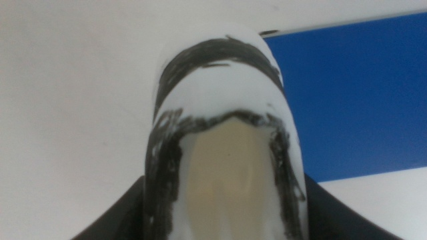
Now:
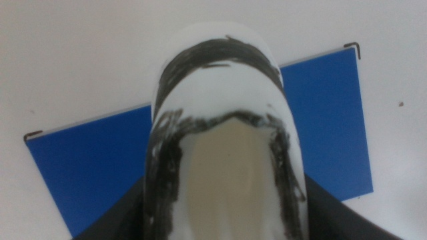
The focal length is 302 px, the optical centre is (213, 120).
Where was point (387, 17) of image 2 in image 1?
out of view
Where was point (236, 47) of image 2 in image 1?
moved
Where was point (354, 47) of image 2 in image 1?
out of view
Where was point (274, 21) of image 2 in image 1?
out of view
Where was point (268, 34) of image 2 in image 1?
out of view
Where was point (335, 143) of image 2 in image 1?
out of view
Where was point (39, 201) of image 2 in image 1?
hidden
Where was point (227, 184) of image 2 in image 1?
moved
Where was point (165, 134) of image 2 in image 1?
on the gripper
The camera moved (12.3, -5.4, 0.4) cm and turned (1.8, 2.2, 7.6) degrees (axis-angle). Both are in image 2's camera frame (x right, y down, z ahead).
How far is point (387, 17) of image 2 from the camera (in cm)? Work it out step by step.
Same point in image 1: out of view, so can't triangulate
Depth by eye ≈ 19.1 cm
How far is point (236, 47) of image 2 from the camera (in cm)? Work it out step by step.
Same point in image 1: it moved, so can't triangulate
Depth by eye ≈ 17.9 cm
